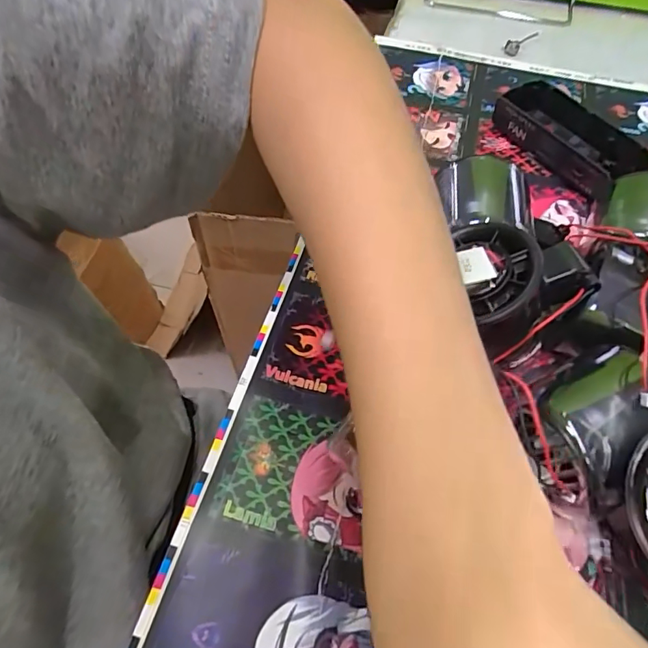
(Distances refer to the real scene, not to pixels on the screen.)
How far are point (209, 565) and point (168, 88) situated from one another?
182mm

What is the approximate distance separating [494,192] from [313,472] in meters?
0.173

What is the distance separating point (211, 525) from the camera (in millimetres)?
204

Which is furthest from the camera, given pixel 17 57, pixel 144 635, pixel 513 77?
pixel 513 77

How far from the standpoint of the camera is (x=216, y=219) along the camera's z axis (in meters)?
0.615

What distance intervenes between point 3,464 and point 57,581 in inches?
3.52

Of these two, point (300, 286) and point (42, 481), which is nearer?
point (42, 481)

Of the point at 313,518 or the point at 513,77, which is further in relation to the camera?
the point at 513,77

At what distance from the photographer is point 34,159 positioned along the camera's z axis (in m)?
0.167

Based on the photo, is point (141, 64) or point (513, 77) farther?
point (513, 77)

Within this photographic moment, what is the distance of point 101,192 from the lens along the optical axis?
0.625 feet

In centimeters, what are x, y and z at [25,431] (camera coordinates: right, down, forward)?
(-12.6, 4.5, 21.0)

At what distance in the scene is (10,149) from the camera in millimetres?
160

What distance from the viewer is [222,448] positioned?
223mm

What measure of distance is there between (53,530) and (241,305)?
529mm

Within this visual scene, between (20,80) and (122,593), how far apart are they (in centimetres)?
26.2

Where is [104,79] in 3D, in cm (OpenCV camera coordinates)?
(-7.3, -8.1, 15.5)

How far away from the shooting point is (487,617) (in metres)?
0.098

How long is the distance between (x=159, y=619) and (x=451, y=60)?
422 mm

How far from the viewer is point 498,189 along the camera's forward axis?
252 mm

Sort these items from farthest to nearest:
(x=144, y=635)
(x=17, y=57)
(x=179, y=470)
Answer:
1. (x=179, y=470)
2. (x=144, y=635)
3. (x=17, y=57)

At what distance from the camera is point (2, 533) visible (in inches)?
8.00

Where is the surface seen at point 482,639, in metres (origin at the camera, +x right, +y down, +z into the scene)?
(0.031, 0.061, 0.096)
